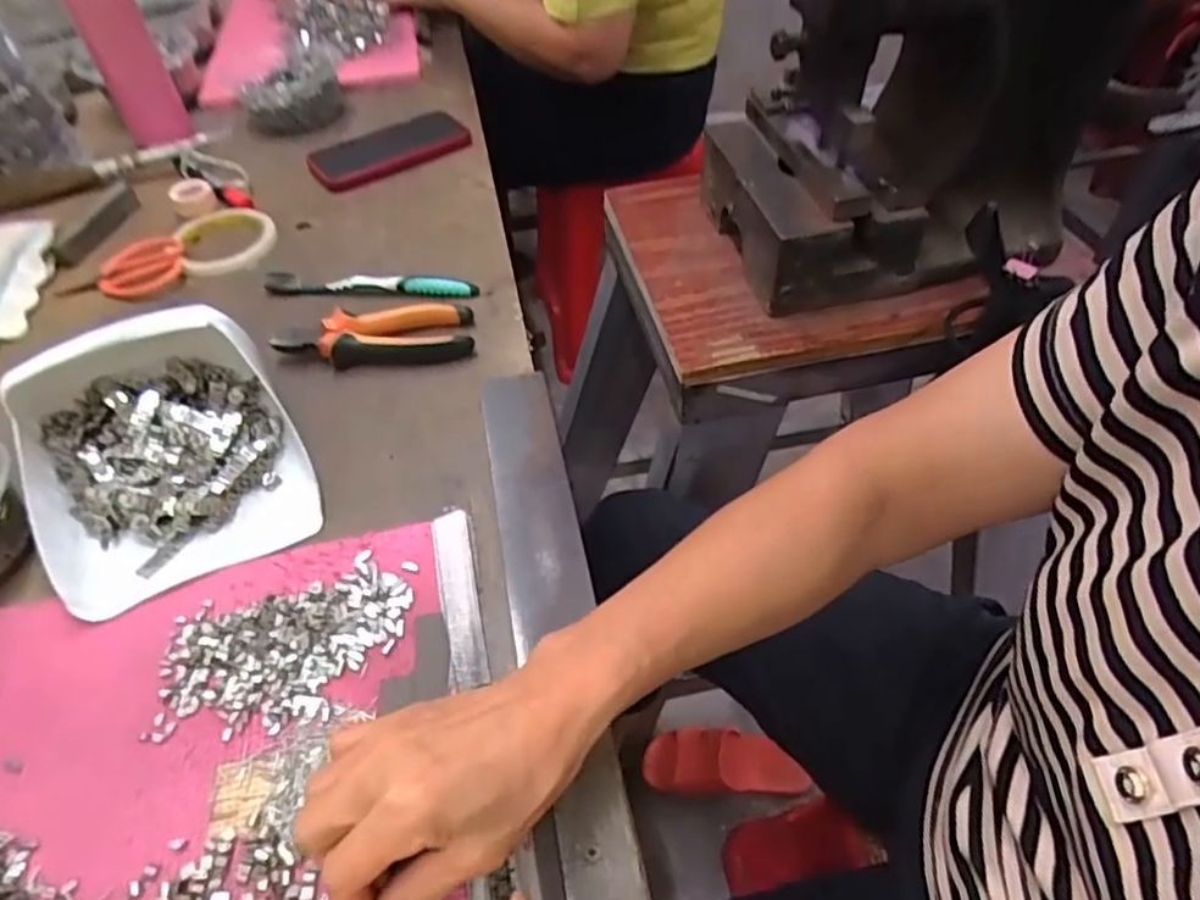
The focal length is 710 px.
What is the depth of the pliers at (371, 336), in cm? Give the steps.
Edge pixels: (272, 347), (472, 337)
True size across the line of sight ~ 15.8 cm
Size in pixels = sqrt((472 - 272)**2 + (347 - 337)**2) = 200 px
Depth = focal length * true size / size in pixels = 710 * 15.8 / 200 = 56.1 cm
